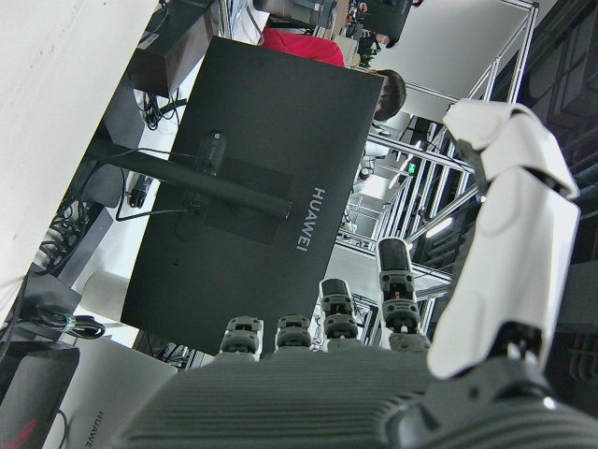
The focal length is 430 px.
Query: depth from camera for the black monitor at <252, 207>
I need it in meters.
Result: 0.656 m
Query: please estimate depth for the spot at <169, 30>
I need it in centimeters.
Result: 71.5 cm
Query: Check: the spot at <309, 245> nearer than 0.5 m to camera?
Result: nope
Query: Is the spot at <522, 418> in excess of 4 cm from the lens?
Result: yep
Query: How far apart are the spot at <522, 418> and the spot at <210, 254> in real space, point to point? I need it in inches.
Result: 26.9 in
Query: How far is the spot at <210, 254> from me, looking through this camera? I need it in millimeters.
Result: 727 mm
